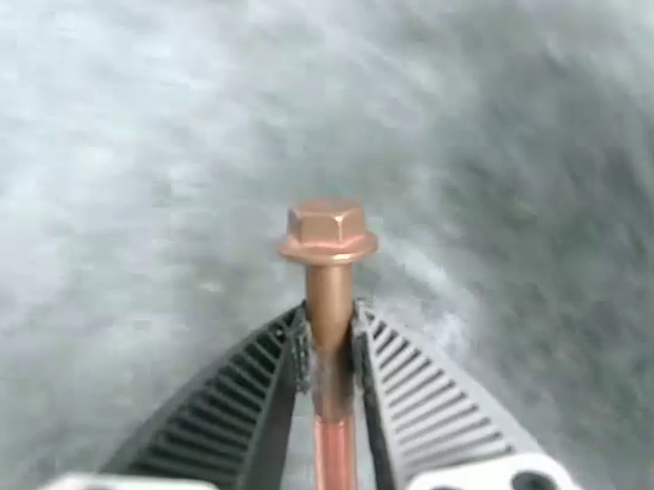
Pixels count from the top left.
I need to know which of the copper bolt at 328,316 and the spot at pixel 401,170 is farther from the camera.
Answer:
the spot at pixel 401,170
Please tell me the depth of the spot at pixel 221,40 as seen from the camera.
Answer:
0.196 meters
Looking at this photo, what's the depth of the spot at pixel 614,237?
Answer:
0.158 meters
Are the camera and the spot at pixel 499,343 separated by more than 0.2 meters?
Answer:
no
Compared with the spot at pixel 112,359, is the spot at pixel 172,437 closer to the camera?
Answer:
yes
